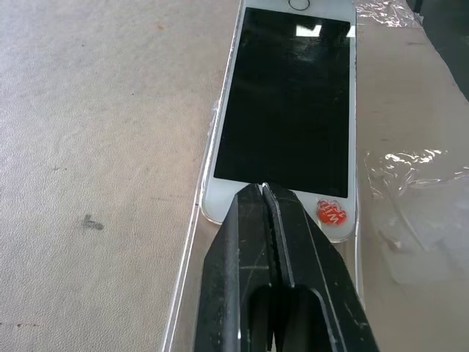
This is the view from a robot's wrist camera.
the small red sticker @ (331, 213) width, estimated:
0.4 in.
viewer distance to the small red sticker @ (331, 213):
4.1 in.
